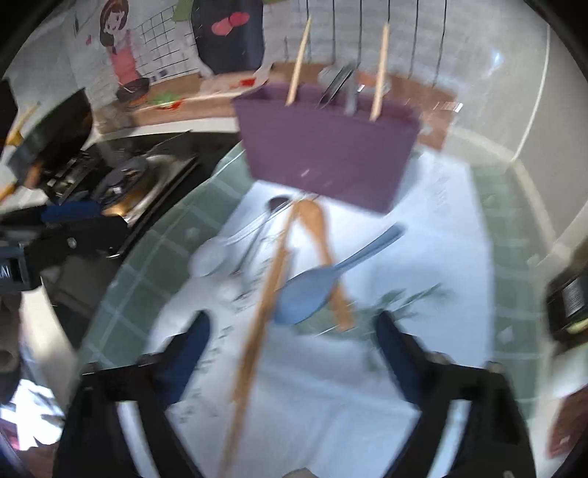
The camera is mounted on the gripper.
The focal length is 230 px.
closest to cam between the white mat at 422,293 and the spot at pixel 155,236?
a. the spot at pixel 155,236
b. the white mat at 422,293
b. the white mat at 422,293
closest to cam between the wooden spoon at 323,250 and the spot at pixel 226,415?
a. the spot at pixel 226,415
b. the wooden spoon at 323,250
a. the spot at pixel 226,415
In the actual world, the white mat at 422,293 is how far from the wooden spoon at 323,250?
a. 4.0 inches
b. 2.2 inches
a. 4.0 inches
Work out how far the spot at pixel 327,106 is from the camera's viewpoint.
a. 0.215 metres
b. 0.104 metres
a. 0.215 metres
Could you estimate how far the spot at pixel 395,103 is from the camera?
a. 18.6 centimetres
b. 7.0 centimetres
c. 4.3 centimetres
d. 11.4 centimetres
a. 18.6 centimetres
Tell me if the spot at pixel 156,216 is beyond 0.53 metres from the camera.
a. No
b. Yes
a. No
